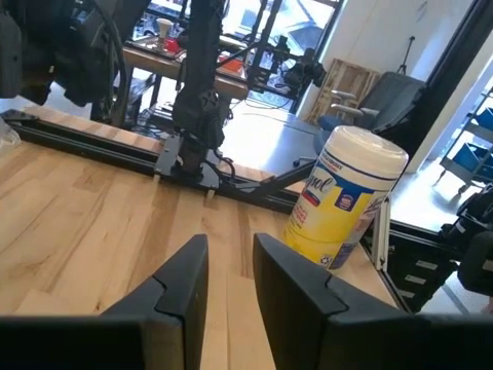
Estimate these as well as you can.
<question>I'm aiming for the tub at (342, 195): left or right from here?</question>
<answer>right</answer>
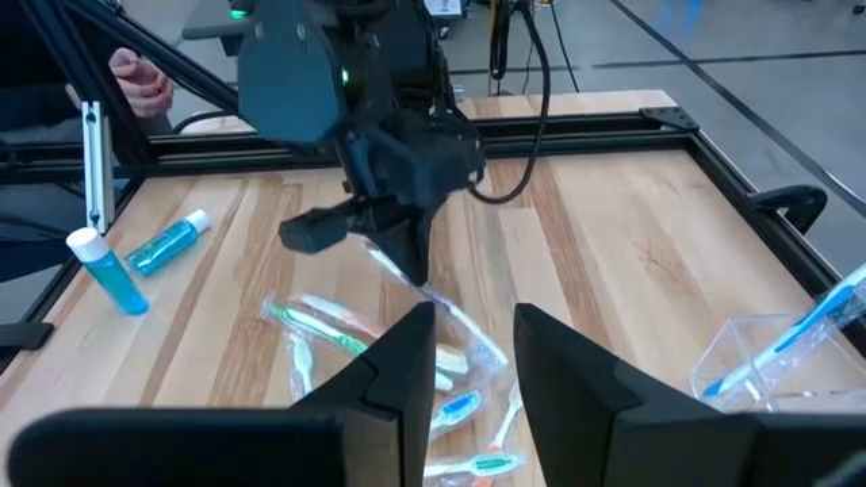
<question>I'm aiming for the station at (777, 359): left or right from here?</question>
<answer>right</answer>
